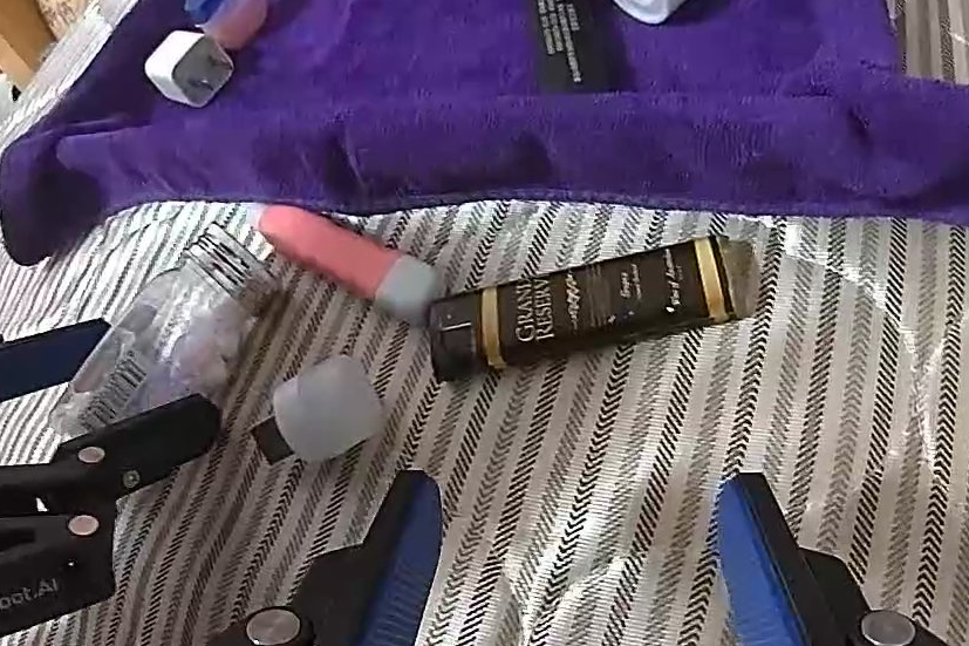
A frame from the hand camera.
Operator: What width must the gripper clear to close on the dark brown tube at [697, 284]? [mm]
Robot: I'd say 21mm.
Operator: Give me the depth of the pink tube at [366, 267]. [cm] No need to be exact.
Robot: 19cm from the camera.
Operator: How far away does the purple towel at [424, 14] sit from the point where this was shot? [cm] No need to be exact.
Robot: 26cm.
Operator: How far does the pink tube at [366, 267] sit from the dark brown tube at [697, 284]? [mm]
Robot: Roughly 91mm.
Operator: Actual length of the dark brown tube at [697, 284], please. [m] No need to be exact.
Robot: Around 0.08m long.
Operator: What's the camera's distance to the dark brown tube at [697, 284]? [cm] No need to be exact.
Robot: Its depth is about 17cm.
